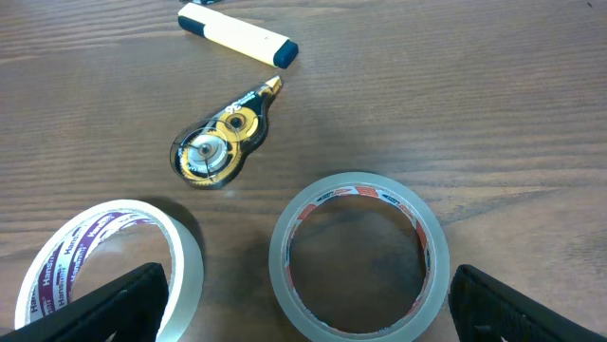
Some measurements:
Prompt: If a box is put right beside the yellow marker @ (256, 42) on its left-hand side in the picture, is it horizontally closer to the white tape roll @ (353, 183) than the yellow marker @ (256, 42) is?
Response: No

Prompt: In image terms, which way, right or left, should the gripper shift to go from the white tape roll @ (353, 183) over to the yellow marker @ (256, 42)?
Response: Left

